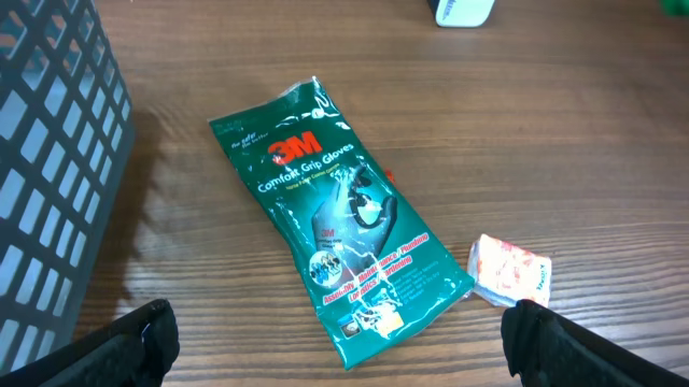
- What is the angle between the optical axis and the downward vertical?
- 30°
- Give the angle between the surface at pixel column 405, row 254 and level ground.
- 5°
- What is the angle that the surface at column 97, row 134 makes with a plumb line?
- 6°
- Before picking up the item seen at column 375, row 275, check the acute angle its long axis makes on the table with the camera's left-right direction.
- 58°
